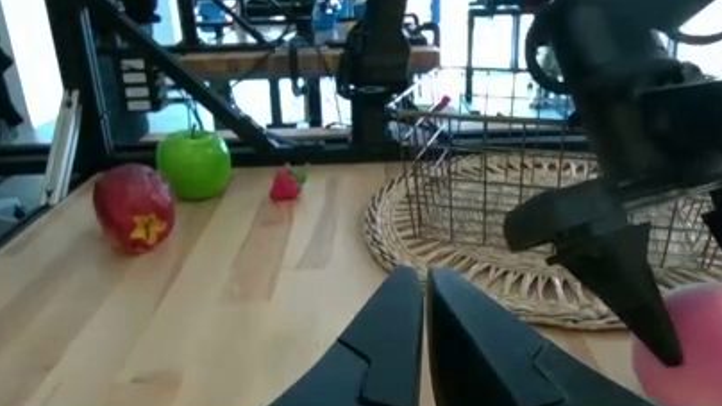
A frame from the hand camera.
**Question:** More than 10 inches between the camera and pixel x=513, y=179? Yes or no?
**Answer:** Yes.

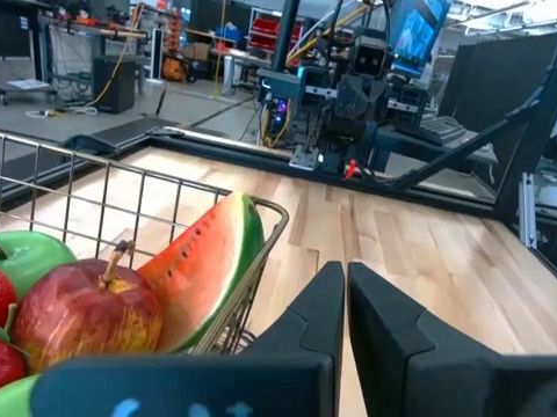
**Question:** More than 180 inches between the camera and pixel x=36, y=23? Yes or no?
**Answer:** No.

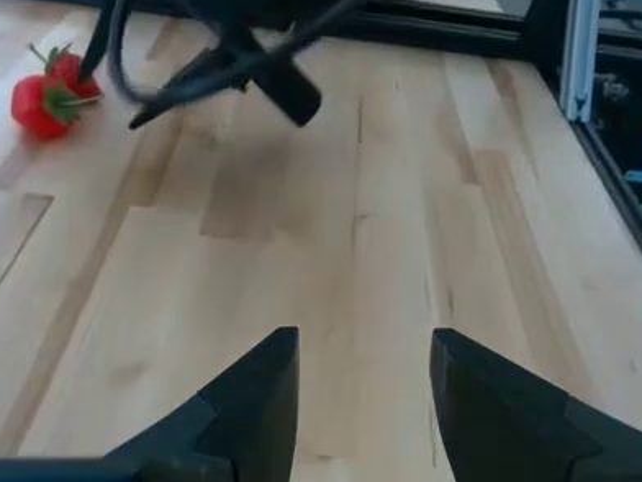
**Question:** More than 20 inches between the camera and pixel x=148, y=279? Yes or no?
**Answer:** No.

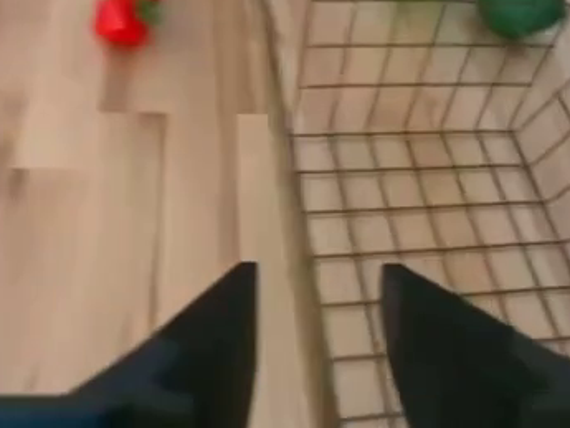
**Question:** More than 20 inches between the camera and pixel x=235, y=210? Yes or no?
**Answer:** No.

